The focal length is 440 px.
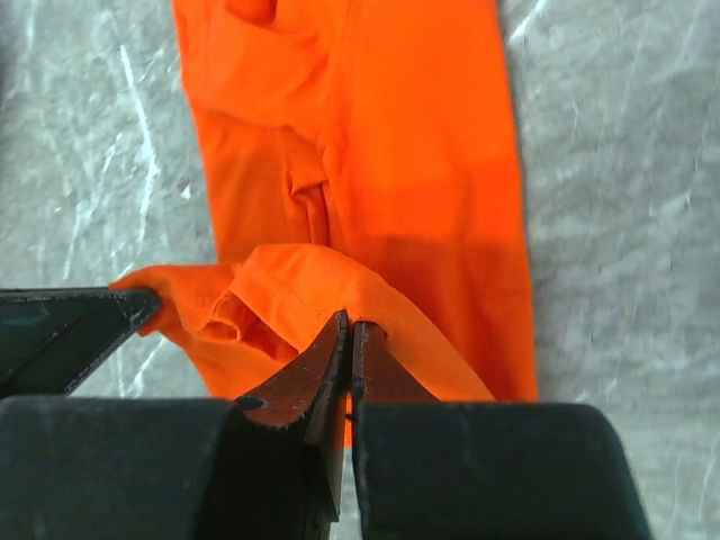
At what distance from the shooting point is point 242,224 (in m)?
0.30

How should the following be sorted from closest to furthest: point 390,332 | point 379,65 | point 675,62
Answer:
point 390,332 → point 675,62 → point 379,65

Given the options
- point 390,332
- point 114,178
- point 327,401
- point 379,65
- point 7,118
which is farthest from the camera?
point 7,118

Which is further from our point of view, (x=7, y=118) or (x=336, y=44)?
(x=7, y=118)

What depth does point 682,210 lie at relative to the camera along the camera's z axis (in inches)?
7.64

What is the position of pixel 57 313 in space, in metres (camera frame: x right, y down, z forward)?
(-0.149, 0.022, 0.210)

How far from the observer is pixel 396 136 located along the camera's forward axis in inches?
9.05

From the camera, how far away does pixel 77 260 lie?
0.41 m

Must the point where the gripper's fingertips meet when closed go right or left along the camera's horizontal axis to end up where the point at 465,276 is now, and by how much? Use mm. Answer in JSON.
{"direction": "right", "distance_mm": 55}

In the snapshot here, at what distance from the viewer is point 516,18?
212 millimetres

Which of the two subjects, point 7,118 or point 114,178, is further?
point 7,118

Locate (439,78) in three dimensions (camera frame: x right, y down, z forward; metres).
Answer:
(0.035, -0.095, 0.221)

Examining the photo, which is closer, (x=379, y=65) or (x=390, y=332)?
(x=390, y=332)

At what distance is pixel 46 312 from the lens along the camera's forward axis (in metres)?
0.21

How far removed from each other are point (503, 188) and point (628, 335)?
0.306 ft

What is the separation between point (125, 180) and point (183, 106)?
9.2 centimetres

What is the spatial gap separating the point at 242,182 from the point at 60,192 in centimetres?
23.6

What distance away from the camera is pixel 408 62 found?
22.5 cm

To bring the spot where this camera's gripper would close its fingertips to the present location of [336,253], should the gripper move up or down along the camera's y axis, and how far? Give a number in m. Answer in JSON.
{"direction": "up", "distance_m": 0.024}

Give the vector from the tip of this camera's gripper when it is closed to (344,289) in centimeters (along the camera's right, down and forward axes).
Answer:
(-0.4, -1.0, 1.5)

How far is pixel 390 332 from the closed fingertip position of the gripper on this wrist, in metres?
0.01

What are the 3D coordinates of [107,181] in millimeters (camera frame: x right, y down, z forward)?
(-223, -73, 374)

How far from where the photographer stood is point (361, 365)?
0.10 metres

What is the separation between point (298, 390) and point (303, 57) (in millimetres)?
215

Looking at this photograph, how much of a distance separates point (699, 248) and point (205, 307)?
0.752 feet

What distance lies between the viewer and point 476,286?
9.02 inches

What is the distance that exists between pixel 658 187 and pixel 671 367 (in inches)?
3.32
